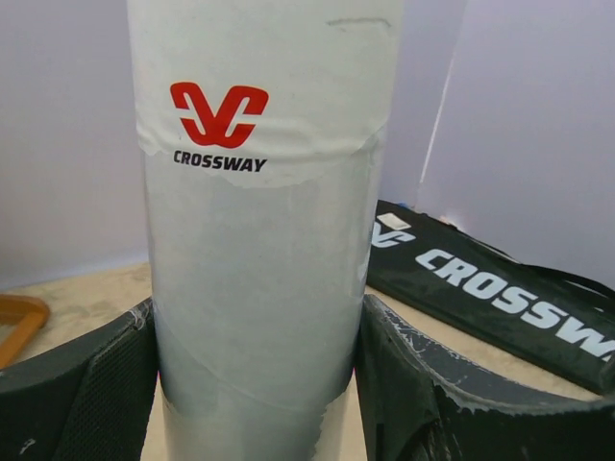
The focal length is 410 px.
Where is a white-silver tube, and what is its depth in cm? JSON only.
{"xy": [265, 72], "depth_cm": 7.6}
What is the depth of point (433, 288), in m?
0.63
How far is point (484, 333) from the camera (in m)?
0.57
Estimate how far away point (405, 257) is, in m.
0.68
